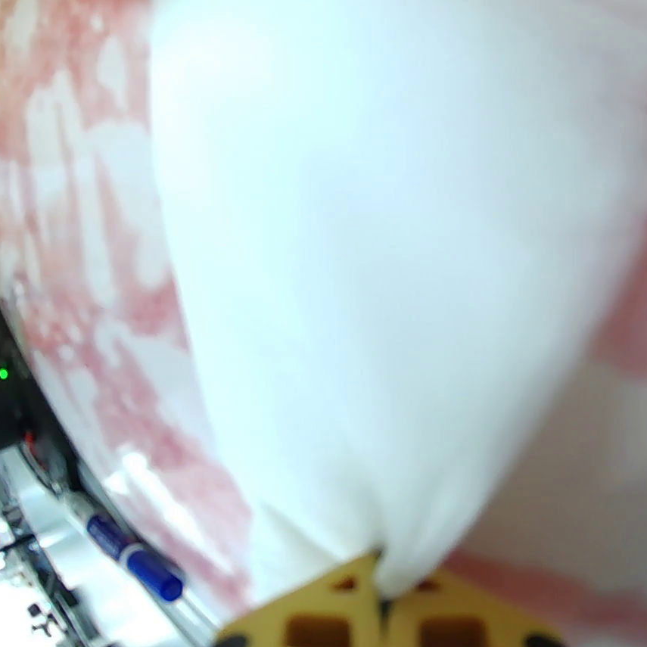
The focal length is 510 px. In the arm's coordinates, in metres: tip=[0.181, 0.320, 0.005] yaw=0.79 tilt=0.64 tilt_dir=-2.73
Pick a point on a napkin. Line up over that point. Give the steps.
Napkin: at (405, 271)
Going straight down, the gripper lands at: (422, 566)
Offset right in the picture: about -0.002 m
Offset up in the picture: about 0.060 m
Picture right, in the arm's axes = (cos(yaw), sin(yaw)) = (cos(0.79), sin(0.79)) = (0.704, 0.710)
Picture up, in the arm's axes = (-sin(yaw), cos(yaw)) = (-0.710, 0.704)
Move = offset right * picture right + offset up * picture up = -0.002 * (0.704, 0.710) + 0.060 * (-0.710, 0.704) = (-0.044, 0.041) m
Target = tip + move = (0.181, 0.320) + (-0.044, 0.041) = (0.137, 0.361) m
Distance to move = sqrt((-0.044)^2 + 0.041^2) = 0.060 m
Already lined up (within 0.02 m)? 0.060 >= 0.02, so no
